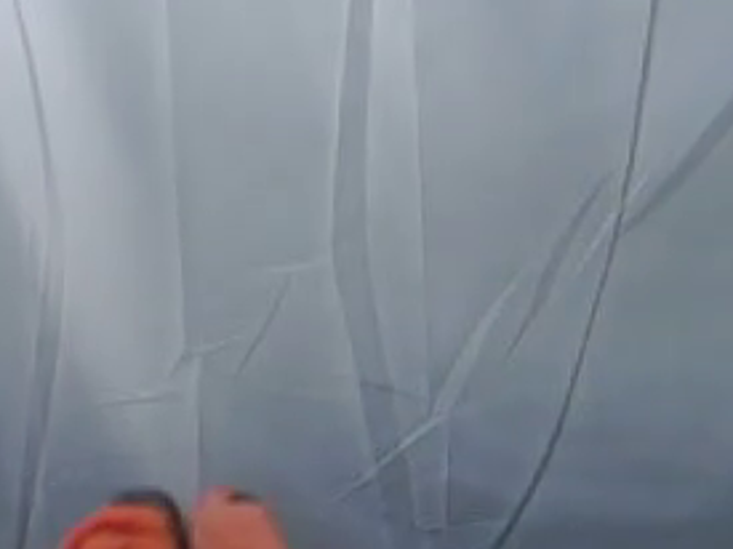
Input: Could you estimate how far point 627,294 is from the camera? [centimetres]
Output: 83.1
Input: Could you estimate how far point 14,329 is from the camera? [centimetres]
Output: 80.1
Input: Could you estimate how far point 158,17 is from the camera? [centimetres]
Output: 77.0
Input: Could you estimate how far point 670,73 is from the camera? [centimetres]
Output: 80.1
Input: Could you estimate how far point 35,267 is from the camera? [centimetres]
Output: 79.6
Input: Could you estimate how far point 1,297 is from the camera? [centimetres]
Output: 79.7
